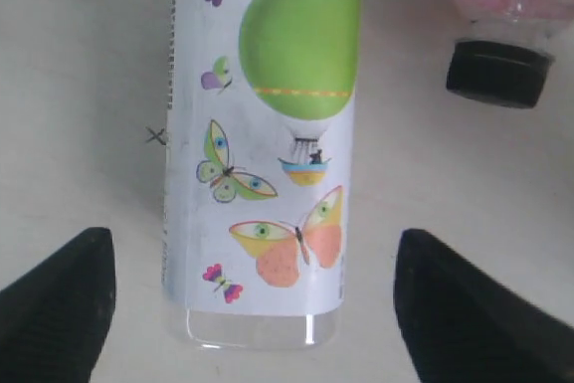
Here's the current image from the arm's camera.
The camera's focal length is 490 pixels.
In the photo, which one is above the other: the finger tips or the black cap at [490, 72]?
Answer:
The black cap at [490, 72]
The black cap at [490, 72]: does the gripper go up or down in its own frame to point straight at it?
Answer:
Up
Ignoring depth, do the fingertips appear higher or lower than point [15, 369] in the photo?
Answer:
Higher
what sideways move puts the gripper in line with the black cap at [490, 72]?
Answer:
Right: 0.076 metres
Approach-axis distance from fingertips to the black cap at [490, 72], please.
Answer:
0.056 metres
